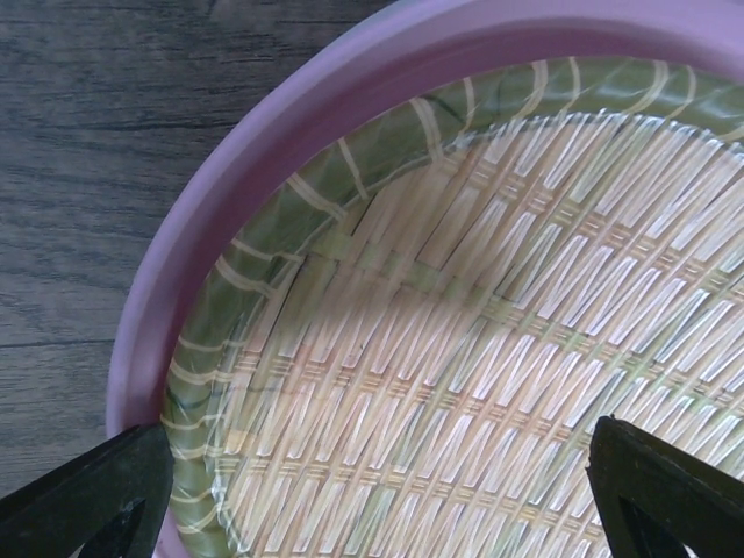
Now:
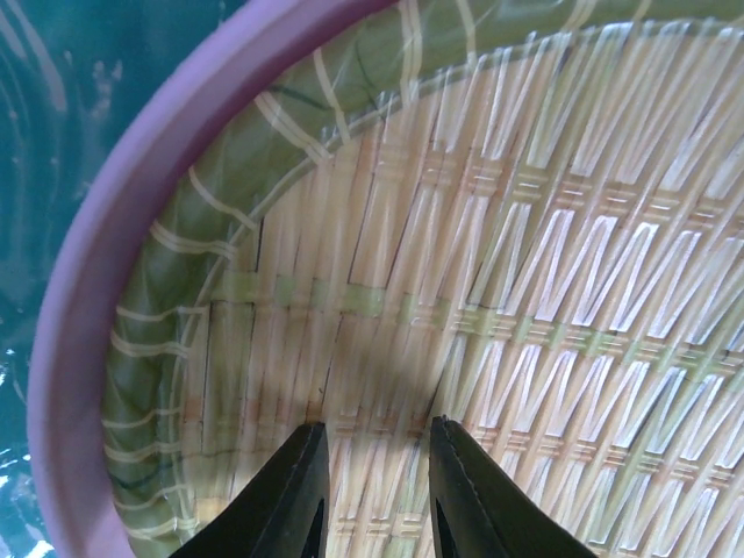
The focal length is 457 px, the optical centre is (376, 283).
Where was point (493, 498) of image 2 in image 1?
on the gripper
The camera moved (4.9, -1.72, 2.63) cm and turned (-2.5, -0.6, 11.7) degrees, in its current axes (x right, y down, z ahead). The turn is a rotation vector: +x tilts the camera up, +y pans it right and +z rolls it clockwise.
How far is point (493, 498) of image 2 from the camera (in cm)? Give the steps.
Same point in image 1: it moves with the camera, so can't triangulate
Depth: about 6.1 cm
